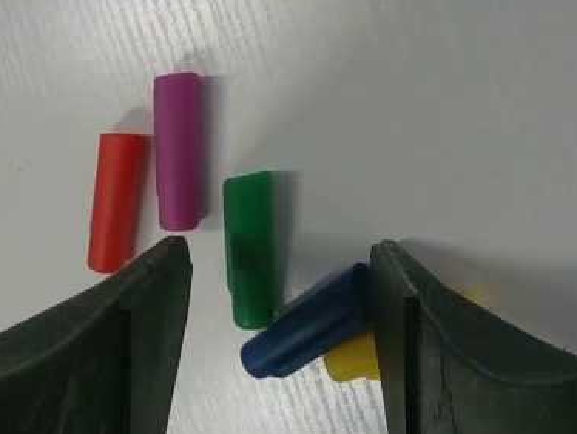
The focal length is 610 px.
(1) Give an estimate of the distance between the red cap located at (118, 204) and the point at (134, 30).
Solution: 4.8 centimetres
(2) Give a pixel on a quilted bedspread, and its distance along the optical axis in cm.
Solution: I don't see any quilted bedspread in this image.
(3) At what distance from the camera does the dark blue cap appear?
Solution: 15.4 centimetres
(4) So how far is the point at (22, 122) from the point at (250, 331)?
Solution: 9.3 centimetres
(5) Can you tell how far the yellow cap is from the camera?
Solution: 15.2 centimetres
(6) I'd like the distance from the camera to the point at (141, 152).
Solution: 16.8 centimetres
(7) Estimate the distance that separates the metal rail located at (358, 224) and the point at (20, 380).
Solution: I don't see the metal rail anywhere in the frame.
